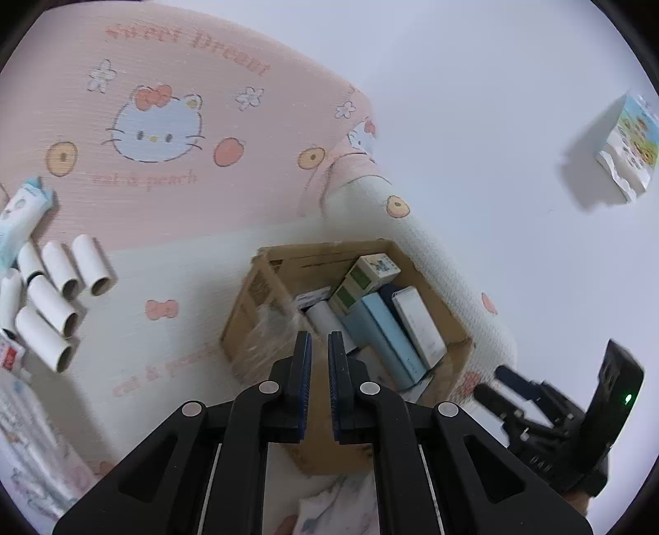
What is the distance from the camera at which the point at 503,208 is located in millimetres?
421

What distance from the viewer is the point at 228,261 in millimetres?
457

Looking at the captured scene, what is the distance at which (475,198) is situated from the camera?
0.46 meters

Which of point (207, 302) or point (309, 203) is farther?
point (309, 203)

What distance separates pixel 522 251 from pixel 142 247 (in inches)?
28.39

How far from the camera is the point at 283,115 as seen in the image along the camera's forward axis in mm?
445

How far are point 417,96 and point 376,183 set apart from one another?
0.30m

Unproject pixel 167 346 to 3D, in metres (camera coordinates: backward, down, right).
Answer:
(-0.293, 0.101, -0.222)

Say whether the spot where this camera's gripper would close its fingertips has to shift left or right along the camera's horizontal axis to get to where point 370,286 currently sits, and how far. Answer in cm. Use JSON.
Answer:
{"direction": "right", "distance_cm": 6.5}

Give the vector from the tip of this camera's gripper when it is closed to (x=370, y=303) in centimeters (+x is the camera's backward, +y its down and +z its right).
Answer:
(-23.6, 1.0, 6.5)

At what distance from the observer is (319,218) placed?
1.969 feet

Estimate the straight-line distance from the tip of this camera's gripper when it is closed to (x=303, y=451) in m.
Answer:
0.22

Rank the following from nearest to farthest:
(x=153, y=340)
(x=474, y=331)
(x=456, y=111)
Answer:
(x=153, y=340)
(x=474, y=331)
(x=456, y=111)

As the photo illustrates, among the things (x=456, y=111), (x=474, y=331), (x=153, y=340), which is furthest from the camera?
(x=456, y=111)

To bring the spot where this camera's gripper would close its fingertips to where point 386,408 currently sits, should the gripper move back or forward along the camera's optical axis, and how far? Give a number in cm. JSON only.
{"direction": "back", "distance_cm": 6.4}

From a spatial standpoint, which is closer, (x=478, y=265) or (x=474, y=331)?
(x=474, y=331)

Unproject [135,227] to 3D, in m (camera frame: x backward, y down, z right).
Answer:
(-0.355, -0.083, -0.344)

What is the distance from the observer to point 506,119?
376 millimetres

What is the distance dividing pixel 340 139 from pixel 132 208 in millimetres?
485

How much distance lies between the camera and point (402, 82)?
20.89 inches

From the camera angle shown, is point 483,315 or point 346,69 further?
point 346,69

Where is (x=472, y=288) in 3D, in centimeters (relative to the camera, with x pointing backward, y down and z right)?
(-39.2, 2.6, 25.6)

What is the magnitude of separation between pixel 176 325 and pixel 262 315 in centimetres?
17.2

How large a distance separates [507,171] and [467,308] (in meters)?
0.31

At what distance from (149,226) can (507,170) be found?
722 millimetres

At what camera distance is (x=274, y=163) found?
50.7 centimetres

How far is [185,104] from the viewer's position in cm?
31.6
